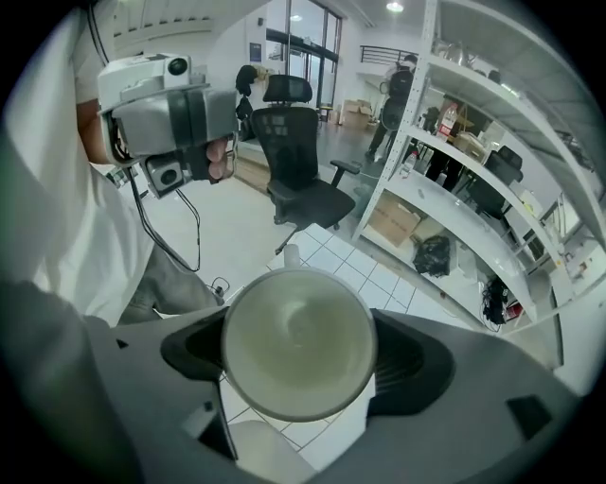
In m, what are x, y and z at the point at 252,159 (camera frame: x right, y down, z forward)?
(-0.826, -1.367, 2.142)

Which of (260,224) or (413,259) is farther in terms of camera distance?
(260,224)

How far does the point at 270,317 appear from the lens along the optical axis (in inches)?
3.40

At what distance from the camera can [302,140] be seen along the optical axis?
0.92 meters

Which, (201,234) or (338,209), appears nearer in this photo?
(338,209)

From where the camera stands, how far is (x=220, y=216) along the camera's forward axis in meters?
1.53

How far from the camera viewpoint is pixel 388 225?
1.10 m

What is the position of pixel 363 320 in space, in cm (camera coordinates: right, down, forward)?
(3.7, 4.9, 7.6)

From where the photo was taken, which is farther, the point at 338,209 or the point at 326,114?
the point at 326,114

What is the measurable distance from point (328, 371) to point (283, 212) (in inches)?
35.14

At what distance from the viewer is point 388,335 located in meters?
0.07

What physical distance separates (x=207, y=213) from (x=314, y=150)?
142.5 centimetres

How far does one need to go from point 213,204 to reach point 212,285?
3.605ft

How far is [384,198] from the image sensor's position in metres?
1.00

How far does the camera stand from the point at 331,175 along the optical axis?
1.65 m

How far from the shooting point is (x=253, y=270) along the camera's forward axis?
115.8 centimetres

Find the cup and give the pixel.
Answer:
[293,364]

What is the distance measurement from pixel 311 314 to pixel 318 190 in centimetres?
108.8
